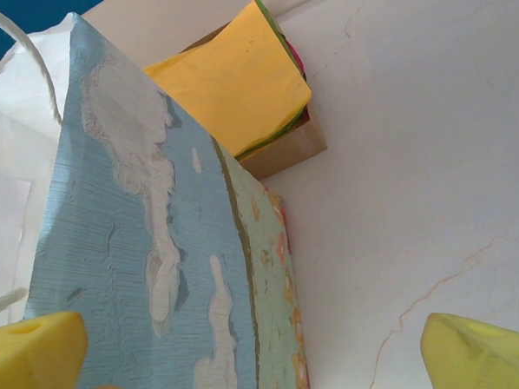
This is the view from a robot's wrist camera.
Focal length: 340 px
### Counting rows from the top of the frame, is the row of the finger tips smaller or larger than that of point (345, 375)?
Smaller

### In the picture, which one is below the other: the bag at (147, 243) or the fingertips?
The fingertips

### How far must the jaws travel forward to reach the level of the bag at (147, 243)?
Around 5.9 cm

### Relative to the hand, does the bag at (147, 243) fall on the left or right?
Left

